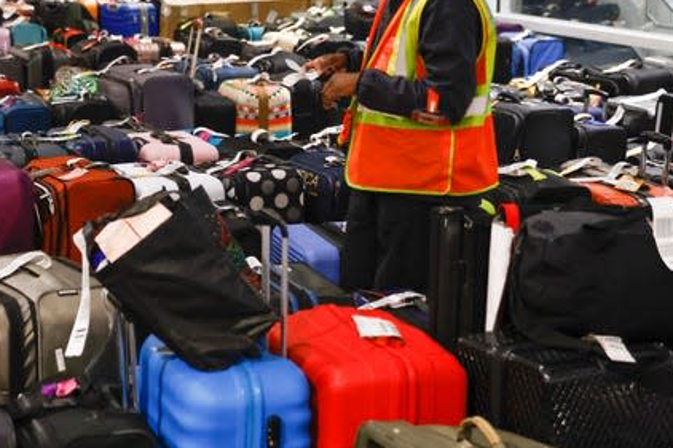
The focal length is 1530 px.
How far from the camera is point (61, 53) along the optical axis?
8932 mm

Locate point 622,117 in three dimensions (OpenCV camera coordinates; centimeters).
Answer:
(130, -48, 690)

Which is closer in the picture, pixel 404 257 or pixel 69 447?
pixel 69 447

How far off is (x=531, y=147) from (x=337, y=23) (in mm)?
5080

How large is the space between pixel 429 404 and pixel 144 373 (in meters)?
0.63

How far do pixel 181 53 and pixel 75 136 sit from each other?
305cm

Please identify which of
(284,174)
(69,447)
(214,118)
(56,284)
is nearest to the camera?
(69,447)

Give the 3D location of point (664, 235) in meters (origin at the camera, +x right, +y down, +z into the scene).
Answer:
(0.68, 0.02, 3.17)

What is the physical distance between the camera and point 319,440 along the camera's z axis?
3169 millimetres

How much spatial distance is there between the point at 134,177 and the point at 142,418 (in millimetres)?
2079

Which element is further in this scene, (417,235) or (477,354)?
(417,235)

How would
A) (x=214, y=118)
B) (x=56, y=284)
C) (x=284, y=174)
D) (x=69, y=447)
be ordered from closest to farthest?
(x=69, y=447) < (x=56, y=284) < (x=284, y=174) < (x=214, y=118)

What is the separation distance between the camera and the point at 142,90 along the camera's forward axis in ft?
23.4

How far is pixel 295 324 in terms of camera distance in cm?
348

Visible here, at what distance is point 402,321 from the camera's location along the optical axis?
140 inches

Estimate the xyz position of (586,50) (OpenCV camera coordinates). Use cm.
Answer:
(192, -134, 1171)

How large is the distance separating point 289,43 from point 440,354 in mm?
7206

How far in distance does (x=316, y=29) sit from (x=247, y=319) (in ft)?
25.8

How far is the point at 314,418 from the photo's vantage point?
10.5ft

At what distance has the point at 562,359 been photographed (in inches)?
123

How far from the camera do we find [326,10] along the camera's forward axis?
41.1 feet

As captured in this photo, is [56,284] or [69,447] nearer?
[69,447]

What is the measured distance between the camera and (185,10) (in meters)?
12.0
